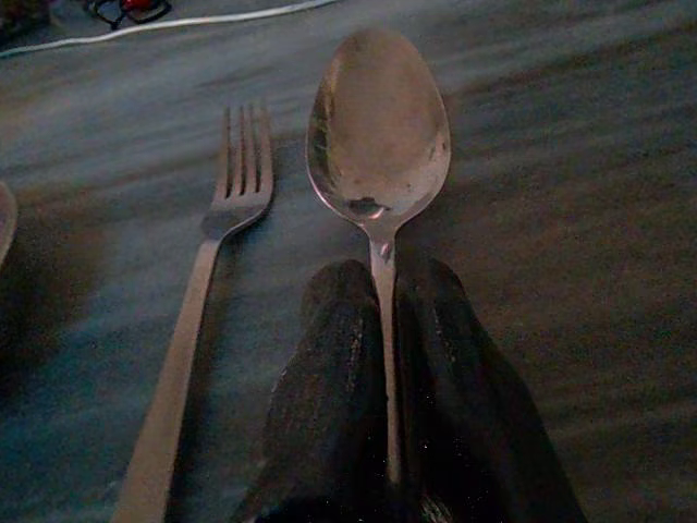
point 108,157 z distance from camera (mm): 200
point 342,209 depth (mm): 124
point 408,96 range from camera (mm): 130
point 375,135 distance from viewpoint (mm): 129
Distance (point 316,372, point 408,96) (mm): 94
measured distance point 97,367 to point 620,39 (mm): 213
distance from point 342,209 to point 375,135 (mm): 24
